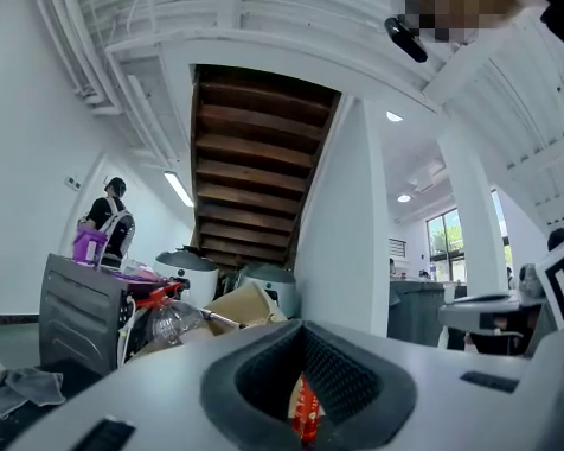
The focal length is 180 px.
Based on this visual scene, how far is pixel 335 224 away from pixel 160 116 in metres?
2.20

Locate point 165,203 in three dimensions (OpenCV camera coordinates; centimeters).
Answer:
(-227.5, -44.3, 321.5)

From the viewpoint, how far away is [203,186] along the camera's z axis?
6.347 ft

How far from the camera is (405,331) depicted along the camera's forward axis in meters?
0.72

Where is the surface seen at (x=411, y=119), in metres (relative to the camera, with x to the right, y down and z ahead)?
(1.074, -0.929, 1.176)

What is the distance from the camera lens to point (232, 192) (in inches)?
77.41

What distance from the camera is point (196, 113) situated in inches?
55.50

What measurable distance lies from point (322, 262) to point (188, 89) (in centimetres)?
188.3

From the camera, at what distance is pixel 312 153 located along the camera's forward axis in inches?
67.88

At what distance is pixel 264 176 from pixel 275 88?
2.721 feet

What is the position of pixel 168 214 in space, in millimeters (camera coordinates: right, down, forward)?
(-2319, -249, 3405)

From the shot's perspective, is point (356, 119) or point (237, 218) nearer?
point (356, 119)

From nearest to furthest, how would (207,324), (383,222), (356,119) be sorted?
(207,324) < (383,222) < (356,119)

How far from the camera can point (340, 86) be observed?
111.4cm

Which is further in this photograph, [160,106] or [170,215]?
[170,215]

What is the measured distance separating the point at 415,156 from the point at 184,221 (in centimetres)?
537.7

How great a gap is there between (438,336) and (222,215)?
2302 millimetres

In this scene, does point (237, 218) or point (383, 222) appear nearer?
point (383, 222)

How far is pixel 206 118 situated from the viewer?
146.3cm

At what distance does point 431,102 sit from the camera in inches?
39.70

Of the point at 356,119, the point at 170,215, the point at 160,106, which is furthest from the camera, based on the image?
the point at 170,215

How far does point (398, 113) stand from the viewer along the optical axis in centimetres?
117.2

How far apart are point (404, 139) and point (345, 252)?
321.5 centimetres
